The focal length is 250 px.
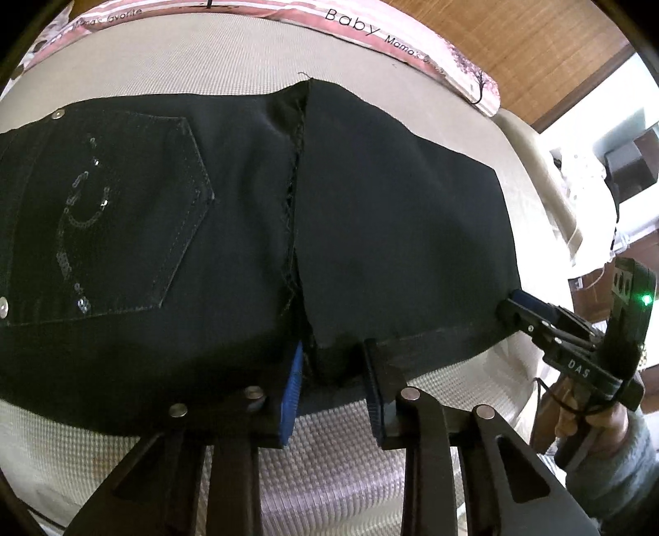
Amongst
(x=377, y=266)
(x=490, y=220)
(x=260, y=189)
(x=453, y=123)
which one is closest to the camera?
(x=260, y=189)

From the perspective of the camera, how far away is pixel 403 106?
0.874 feet

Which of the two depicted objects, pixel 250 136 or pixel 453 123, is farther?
pixel 453 123

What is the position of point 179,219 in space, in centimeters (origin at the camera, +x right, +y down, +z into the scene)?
(-7.4, -2.9, 10.6)

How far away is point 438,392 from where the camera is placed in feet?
0.48

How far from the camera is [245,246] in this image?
12.1 cm

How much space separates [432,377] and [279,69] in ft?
1.02

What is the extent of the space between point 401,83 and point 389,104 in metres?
0.11

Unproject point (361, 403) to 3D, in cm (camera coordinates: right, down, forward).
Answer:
(1.7, 6.7, 12.6)

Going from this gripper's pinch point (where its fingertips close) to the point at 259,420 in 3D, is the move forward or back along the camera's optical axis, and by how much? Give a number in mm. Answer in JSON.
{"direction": "back", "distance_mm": 66}

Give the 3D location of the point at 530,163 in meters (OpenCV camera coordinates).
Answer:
(0.619, -0.358, 0.543)

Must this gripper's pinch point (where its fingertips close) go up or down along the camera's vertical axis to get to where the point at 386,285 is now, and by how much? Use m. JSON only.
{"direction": "up", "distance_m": 0.031}

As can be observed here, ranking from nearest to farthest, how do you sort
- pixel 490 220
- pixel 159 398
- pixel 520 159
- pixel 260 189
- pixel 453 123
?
pixel 159 398 → pixel 260 189 → pixel 490 220 → pixel 453 123 → pixel 520 159

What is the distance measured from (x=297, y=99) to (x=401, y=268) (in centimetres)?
14.0

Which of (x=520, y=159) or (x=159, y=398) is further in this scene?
(x=520, y=159)

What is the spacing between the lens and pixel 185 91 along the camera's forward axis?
0.465ft

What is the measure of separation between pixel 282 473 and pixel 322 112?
8.53 inches

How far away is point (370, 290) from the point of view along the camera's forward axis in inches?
5.65

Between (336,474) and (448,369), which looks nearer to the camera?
(336,474)

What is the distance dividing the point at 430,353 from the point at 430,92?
1.458ft

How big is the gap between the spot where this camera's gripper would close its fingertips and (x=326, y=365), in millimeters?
12

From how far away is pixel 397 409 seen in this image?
0.07 meters

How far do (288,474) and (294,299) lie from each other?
90mm

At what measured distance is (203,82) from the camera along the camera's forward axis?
15.1 cm

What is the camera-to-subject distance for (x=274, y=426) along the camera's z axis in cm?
6.2

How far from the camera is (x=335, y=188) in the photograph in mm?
146

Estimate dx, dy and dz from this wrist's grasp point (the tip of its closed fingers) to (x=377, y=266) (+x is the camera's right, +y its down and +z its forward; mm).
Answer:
(28, -43, 18)
